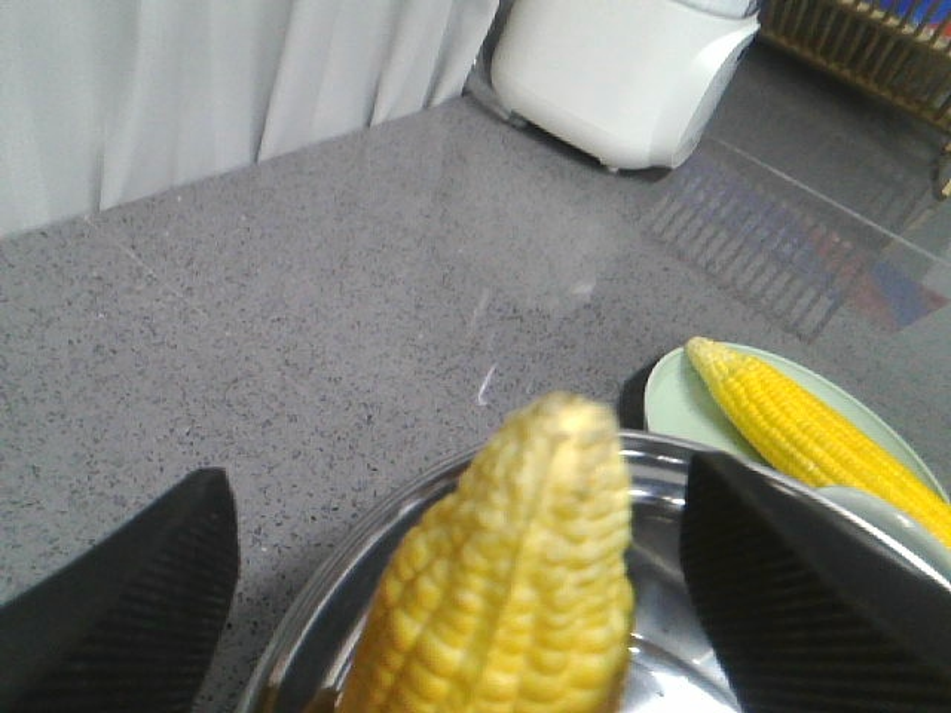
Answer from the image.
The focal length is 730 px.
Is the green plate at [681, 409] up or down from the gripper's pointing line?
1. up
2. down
2. down
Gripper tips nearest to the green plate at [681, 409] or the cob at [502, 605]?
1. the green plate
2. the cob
2. the cob
